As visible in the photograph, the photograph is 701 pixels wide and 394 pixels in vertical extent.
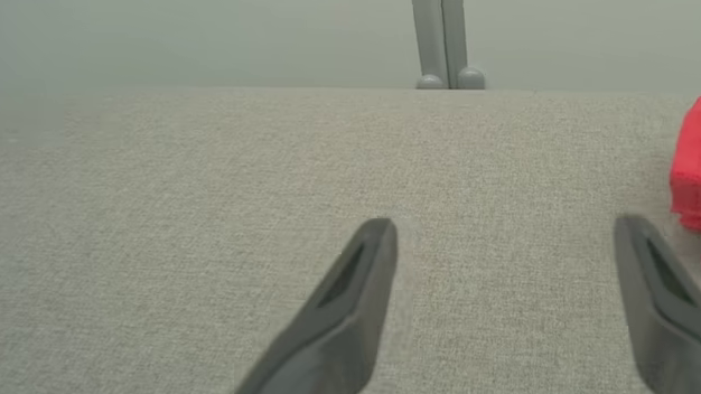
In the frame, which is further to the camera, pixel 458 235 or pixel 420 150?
pixel 420 150

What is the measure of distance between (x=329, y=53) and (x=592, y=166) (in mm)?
550

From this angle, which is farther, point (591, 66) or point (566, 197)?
point (591, 66)

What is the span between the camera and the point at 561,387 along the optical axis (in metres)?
0.22

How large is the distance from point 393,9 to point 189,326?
56.9cm

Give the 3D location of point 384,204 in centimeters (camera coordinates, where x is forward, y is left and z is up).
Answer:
(33.0, -2.0, -0.4)

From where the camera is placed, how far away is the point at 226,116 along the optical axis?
46.8 centimetres

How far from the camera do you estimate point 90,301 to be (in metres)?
0.31

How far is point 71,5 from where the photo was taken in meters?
0.90

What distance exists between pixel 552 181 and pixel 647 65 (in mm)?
486

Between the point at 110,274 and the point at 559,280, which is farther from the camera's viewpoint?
the point at 110,274

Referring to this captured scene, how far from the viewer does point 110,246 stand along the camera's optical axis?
13.60 inches

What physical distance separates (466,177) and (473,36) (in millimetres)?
465

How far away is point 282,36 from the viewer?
818mm

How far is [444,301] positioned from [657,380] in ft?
0.62

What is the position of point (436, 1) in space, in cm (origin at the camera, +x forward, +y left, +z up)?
(72.3, -11.2, 26.0)

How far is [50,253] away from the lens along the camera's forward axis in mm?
352

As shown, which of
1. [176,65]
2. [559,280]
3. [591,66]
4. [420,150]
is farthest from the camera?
[176,65]

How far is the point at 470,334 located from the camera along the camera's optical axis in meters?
0.24

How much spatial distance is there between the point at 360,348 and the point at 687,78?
2.503ft

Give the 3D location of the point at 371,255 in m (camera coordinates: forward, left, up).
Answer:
(0.098, -0.004, -0.010)

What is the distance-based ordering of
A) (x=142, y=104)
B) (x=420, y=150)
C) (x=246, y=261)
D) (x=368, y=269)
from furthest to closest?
(x=142, y=104) > (x=420, y=150) > (x=246, y=261) > (x=368, y=269)

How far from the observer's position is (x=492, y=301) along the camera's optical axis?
25.7cm
